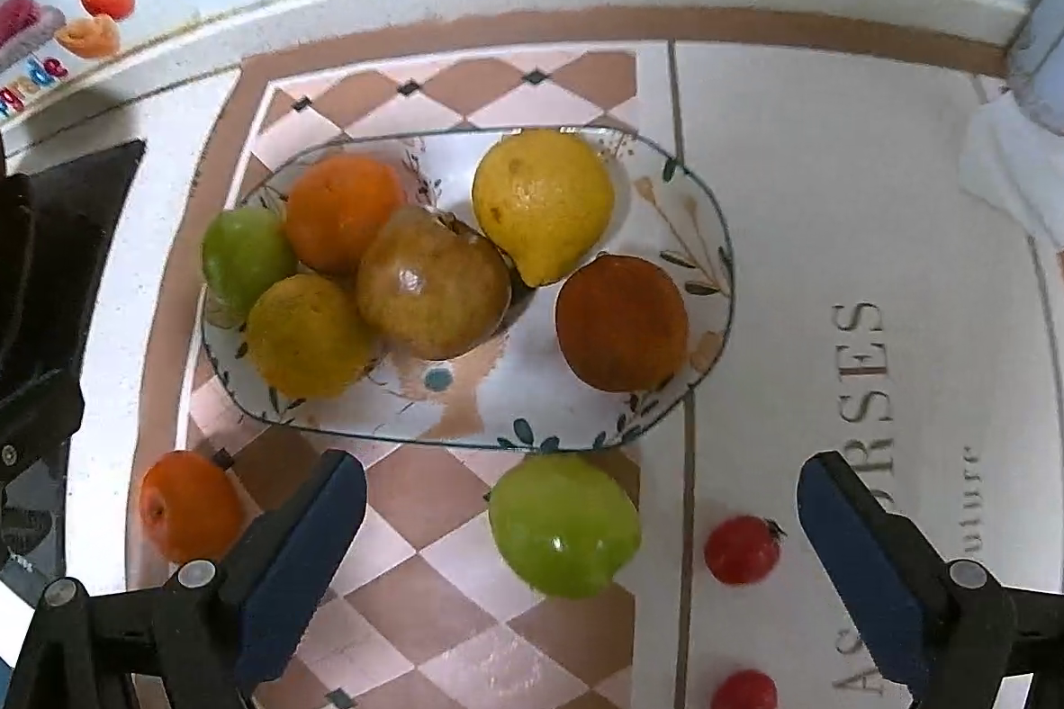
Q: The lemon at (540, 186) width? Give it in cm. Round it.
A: 6 centimetres
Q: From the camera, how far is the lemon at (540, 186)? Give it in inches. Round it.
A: 9 inches
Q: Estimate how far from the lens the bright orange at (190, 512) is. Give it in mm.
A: 207 millimetres
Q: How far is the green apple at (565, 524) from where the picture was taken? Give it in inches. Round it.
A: 7 inches
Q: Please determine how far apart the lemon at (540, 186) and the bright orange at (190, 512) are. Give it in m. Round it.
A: 0.23 metres
